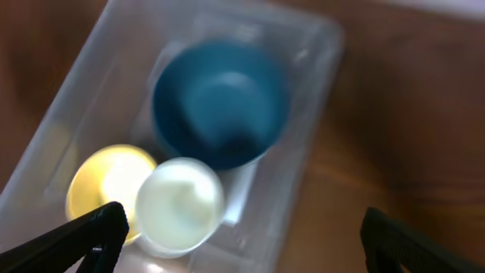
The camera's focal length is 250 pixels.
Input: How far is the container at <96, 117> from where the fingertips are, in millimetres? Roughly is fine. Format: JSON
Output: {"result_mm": 410}
